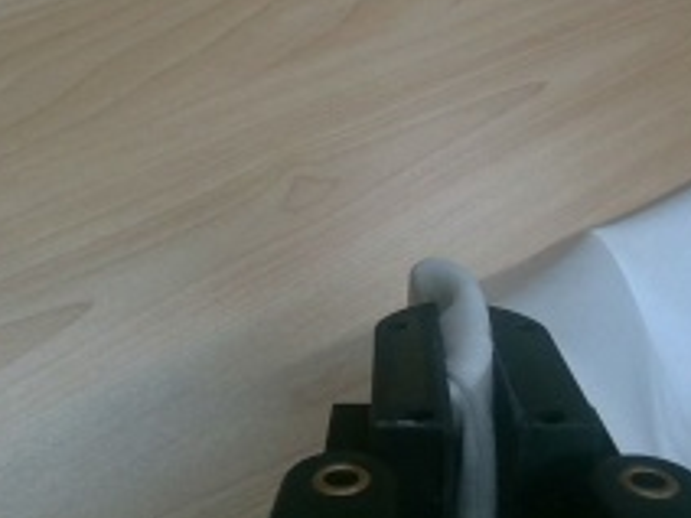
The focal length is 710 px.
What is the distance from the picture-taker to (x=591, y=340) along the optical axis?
0.704 feet

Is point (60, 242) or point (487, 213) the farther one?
point (487, 213)

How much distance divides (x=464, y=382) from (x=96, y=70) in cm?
19.4

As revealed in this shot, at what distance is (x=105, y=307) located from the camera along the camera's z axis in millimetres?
201

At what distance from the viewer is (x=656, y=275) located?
22.7cm

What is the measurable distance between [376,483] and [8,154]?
19.2 centimetres

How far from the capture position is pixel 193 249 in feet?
0.701

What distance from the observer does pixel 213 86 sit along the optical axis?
242 millimetres

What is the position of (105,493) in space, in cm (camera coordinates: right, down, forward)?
(-6.0, 5.9, 17.8)

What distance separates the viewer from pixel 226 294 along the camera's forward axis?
8.19 inches

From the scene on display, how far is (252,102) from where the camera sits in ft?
0.792

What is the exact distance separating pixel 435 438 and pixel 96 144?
0.182 metres

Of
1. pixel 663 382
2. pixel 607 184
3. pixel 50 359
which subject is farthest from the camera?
pixel 607 184

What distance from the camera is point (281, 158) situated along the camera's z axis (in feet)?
0.764

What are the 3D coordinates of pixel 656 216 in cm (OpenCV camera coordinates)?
(10.8, -1.5, 24.0)

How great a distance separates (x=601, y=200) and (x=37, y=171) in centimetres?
18.2

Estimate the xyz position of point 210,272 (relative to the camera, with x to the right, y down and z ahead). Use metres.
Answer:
(-0.039, 0.004, 0.211)

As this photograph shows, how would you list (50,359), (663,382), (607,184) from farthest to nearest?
(607,184) > (663,382) > (50,359)

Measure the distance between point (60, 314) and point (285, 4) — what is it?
138mm

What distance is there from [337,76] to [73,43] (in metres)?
0.087

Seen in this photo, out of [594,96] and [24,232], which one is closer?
[24,232]

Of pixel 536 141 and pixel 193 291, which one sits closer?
pixel 193 291

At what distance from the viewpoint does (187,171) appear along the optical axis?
0.741ft
